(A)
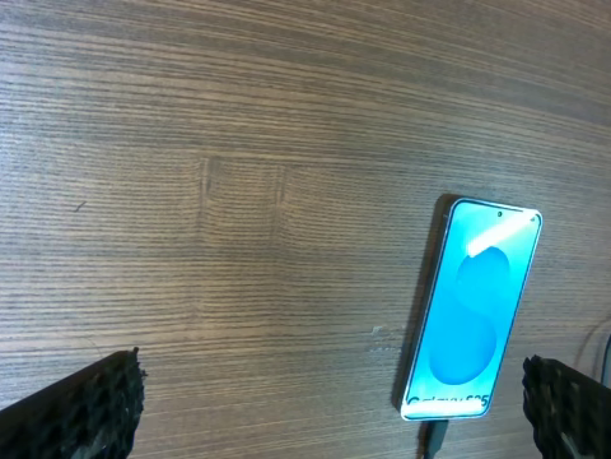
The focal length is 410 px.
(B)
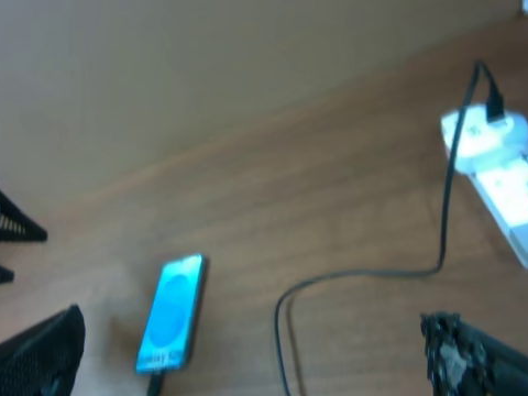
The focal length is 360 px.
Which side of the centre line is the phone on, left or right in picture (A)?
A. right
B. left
A.
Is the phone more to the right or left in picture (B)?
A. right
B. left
B.
